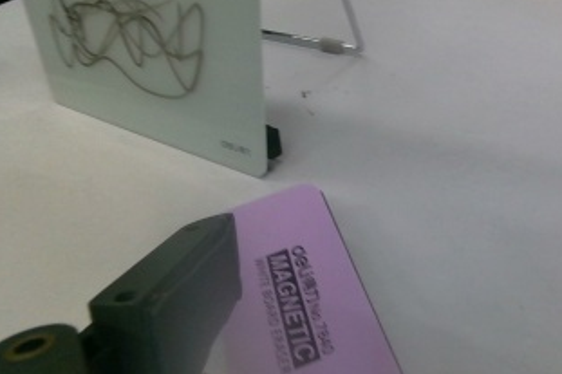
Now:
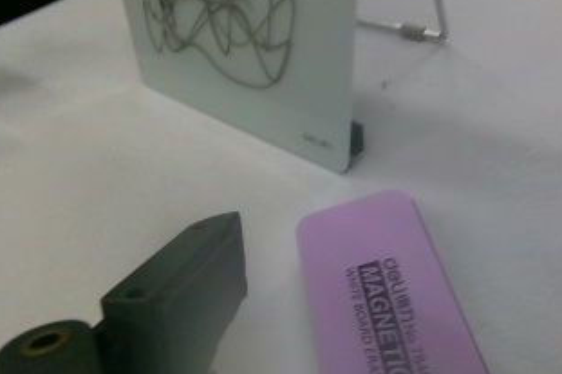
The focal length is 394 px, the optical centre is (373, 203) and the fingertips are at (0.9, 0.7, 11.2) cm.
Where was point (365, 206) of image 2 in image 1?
[277, 201]
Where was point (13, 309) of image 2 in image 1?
out of view
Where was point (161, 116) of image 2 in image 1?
[75, 132]
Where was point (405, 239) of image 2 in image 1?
[314, 228]
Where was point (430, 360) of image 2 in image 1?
[332, 335]
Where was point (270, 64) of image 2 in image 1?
[183, 73]
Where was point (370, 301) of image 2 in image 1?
[278, 286]
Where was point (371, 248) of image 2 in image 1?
[281, 238]
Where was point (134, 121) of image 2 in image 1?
[44, 139]
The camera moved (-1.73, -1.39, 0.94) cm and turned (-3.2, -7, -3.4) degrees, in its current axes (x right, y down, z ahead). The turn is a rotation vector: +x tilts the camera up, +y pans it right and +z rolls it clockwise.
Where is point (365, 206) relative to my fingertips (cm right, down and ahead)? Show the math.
Same point in image 1: (277, 201)
Lens distortion: small
Corrected for the turn = (277, 201) rotated by (3.2, 7, 3.4) degrees = (328, 175)
Parallax in x = 328 - 365 = -37 px
Pixels from centre = 328 - 373 = -45 px
Depth = (focal length · move right - pixels from centre · move ahead) / parallax = (394 · (-1.73) - (-45) · 0.94) / (-37) = (-681.62 - (-42.3)) / (-37) = -639.32 / (-37) = 17.3 cm
Right of the camera = (x - centre x) · depth / focal length = (365 - 373) · 17.3 / 394 = -0.4 cm
Down from the camera = (y - centre y) · depth / focal length = (206 - 203) · 17.3 / 394 = 0.1 cm
Offset = (right, down, depth) - fingertips = (-0.4, 0.1, 17.3) - (0.9, 0.7, 11.2) = (-1.3, -0.6, 6.1) cm
Between the fingers? no
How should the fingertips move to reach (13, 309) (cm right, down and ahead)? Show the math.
Same point in image 1: out of view, so can't triangulate
Estimated depth ≈ 19.4 cm
Right of the camera ≈ -17.9 cm
Down from the camera ≈ 5.3 cm
Offset = (right, down, depth) - fingertips = (-17.9, 5.3, 19.4) - (0.9, 0.7, 11.2) = (-18.8, 4.6, 8.2) cm
Between the fingers? no
